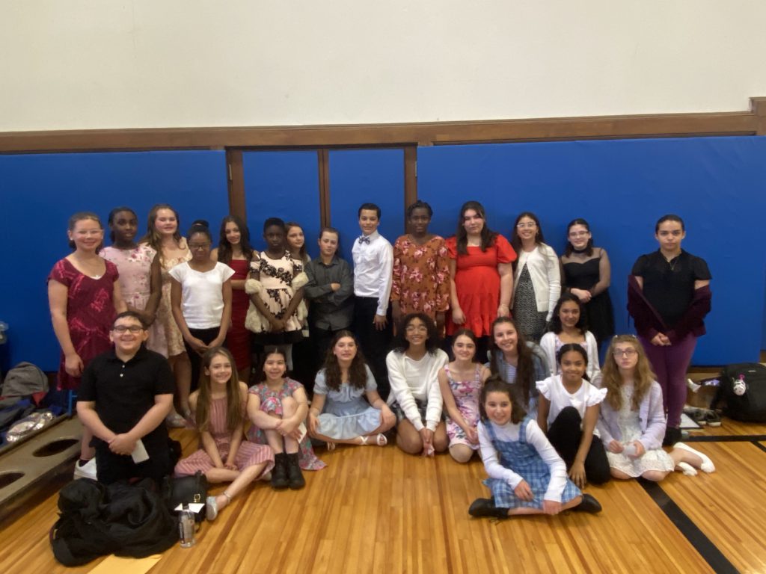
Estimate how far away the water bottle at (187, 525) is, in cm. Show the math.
Endpoints: (186, 505), (189, 547)
Real size: about 18.5 cm
Apparent size = sqrt((189 - 186)^2 + (547 - 505)^2) = 42 px
Focal length: about 500 px
Depth = focal length * real size / apparent size = 500 * 18.5 / 42 = 220.2 cm
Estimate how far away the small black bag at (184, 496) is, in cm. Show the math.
Endpoints: (198, 472), (198, 520)
Real size: about 22.8 cm
Apparent size = 520 - 472 = 48 px
Depth = focal length * real size / apparent size = 500 * 22.8 / 48 = 237.5 cm
